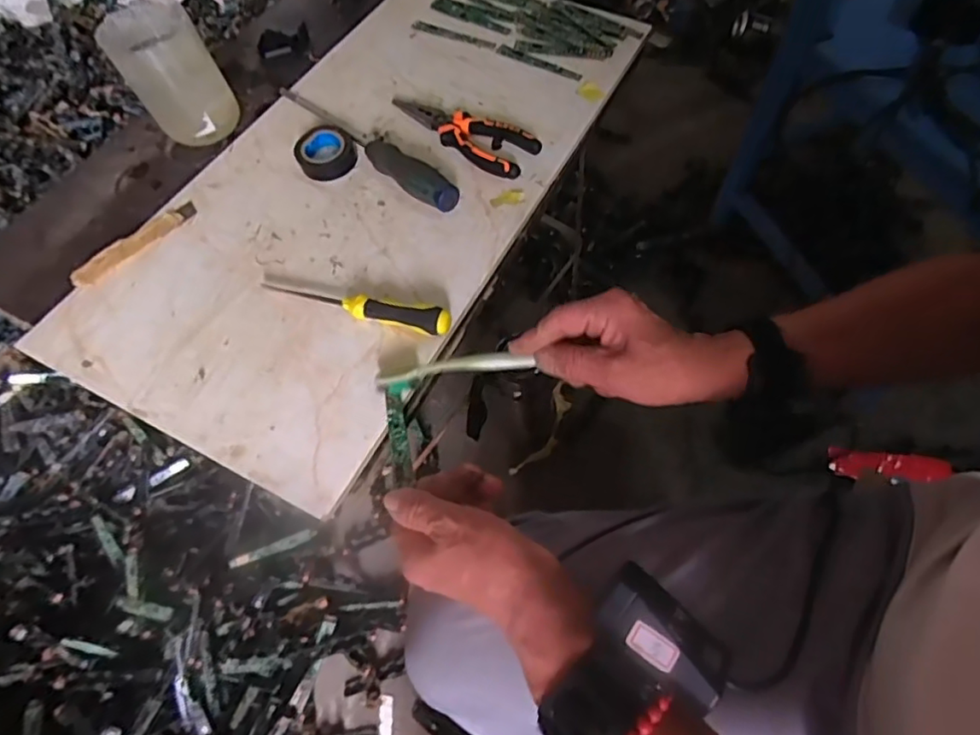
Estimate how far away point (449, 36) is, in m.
0.638
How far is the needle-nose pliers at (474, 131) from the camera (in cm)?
56.1
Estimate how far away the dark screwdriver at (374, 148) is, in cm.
54.8
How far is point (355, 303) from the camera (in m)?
0.455
